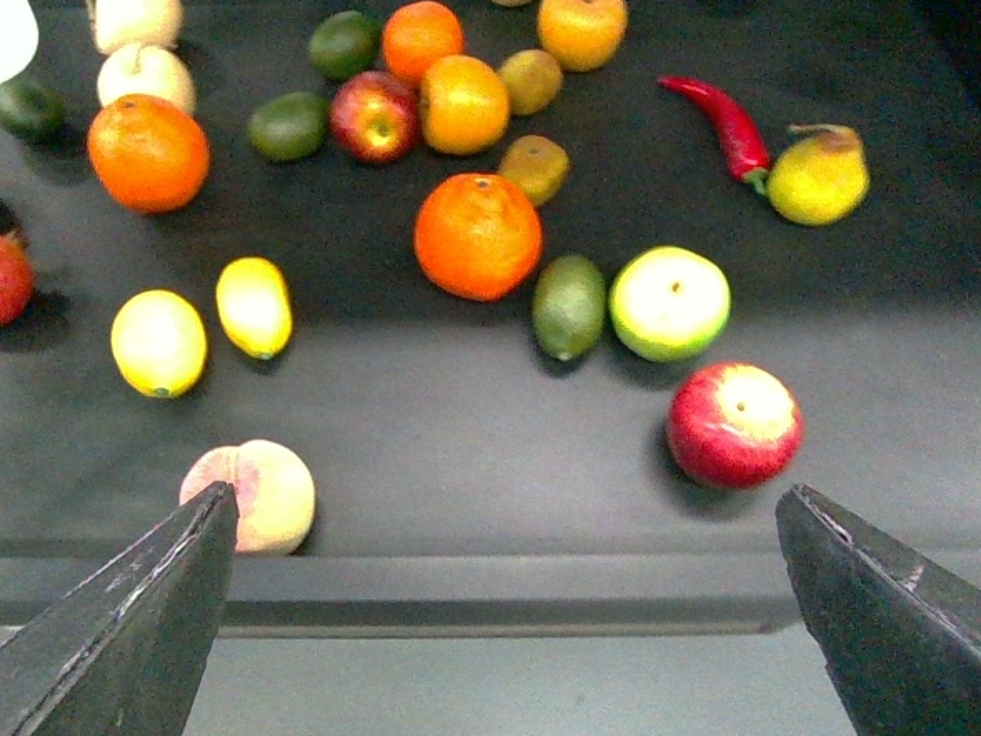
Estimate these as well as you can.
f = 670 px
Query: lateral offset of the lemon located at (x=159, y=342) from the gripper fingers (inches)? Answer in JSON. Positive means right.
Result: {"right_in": -8.6}
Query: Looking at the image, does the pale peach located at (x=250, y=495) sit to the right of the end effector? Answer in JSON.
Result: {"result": false}
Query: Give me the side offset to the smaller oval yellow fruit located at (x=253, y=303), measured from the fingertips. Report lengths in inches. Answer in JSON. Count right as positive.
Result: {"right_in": -6.1}
